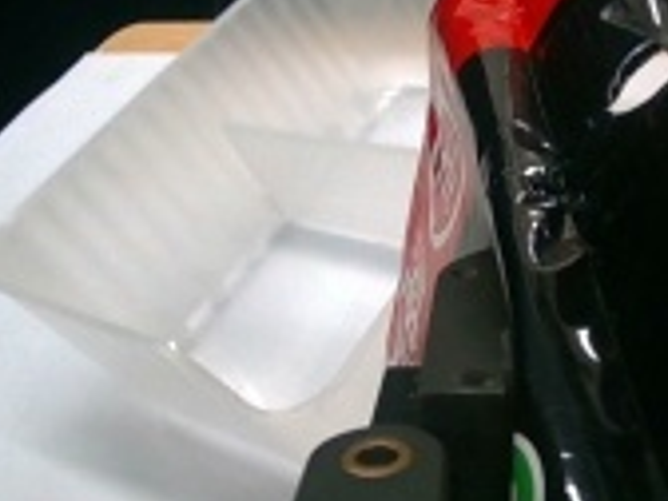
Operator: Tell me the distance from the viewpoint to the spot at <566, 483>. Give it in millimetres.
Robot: approx. 76 mm
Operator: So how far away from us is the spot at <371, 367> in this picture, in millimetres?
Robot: approx. 287 mm
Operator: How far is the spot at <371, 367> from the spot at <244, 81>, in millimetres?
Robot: approx. 177 mm
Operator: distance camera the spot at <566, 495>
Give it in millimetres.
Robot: approx. 76 mm
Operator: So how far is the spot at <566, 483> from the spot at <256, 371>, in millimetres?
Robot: approx. 302 mm
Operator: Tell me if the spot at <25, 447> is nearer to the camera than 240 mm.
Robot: no
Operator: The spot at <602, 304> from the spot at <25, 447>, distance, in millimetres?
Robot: approx. 355 mm
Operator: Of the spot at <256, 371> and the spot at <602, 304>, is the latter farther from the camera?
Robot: no
